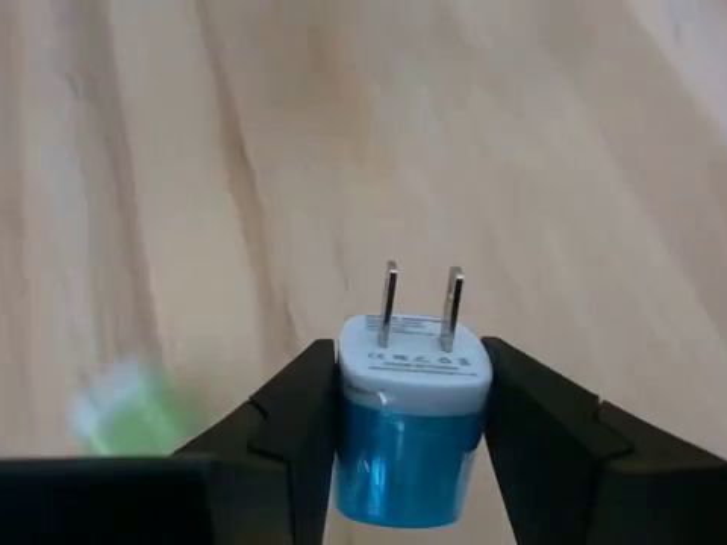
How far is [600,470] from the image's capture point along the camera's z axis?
58 millimetres

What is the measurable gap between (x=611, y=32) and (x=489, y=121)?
7.7 centimetres

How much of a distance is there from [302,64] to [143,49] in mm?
71

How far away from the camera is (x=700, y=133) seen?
0.664 feet

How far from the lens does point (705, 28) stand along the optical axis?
222mm

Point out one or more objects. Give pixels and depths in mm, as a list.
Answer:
- blue-and-white wall charger (411, 397): 88 mm

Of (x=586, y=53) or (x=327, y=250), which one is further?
(x=586, y=53)

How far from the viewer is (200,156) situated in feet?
0.641

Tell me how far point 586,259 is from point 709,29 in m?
0.134

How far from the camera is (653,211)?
0.623 ft

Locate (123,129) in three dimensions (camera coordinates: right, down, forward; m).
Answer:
(-0.099, -0.059, 0.199)

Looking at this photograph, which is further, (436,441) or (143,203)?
(143,203)

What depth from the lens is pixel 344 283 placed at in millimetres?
178

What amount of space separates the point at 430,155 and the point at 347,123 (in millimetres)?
37

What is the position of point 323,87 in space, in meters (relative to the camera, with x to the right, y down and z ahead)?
(-0.017, -0.079, 0.208)

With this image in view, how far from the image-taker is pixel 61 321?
17.1 centimetres

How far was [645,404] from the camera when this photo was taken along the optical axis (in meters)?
0.164

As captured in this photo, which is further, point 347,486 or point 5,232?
point 5,232
